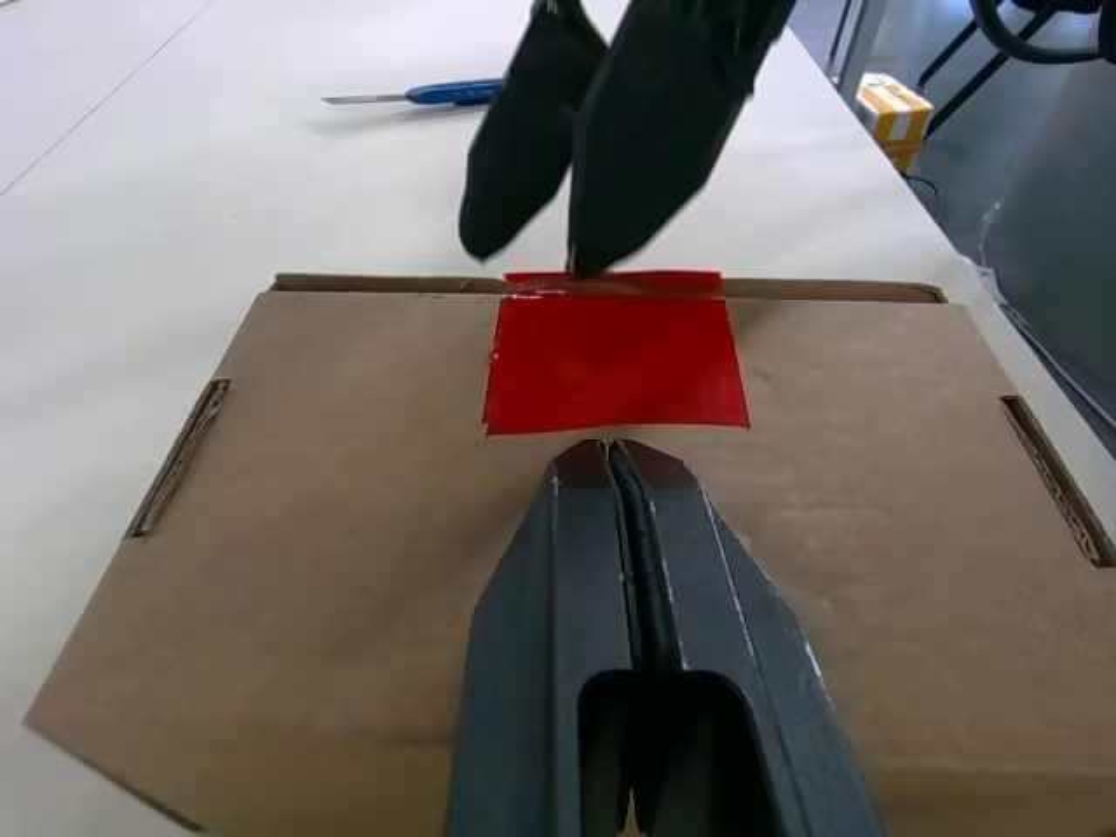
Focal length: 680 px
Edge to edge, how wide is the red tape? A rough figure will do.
Approximately 0.04 m
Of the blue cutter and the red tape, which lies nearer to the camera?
The red tape
